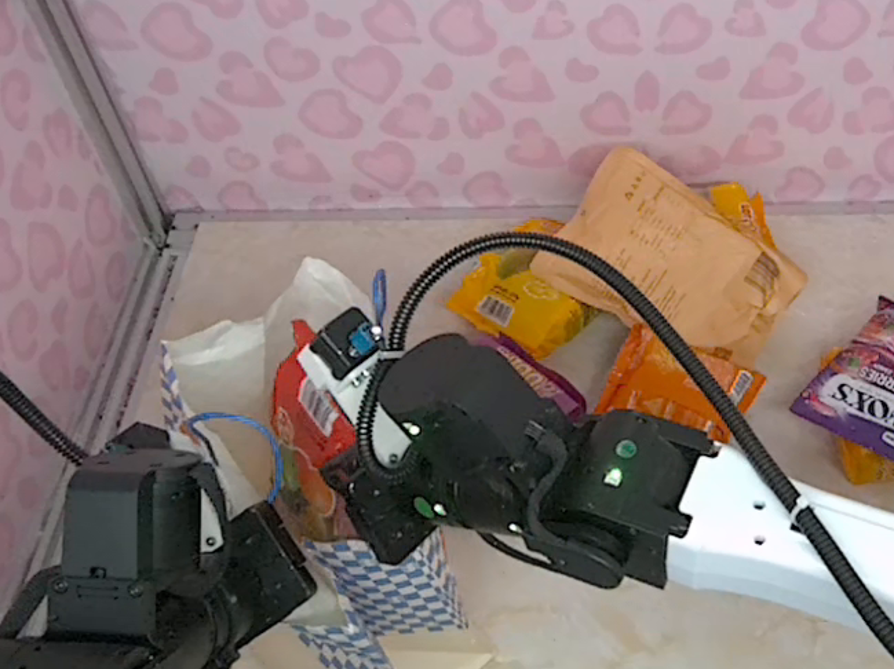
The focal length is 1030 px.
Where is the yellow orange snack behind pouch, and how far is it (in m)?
(732, 193), 1.198 m
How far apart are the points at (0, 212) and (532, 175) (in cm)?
54.5
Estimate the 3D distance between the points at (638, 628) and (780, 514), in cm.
45.2
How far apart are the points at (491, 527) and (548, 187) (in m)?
0.67
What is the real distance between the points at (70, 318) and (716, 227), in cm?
69.6
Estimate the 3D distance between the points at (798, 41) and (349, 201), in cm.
55.9
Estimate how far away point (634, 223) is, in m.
1.07
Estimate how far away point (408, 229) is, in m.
1.22
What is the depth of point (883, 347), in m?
1.00
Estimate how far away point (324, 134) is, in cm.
116.8
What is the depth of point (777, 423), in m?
1.04
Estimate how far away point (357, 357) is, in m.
0.60
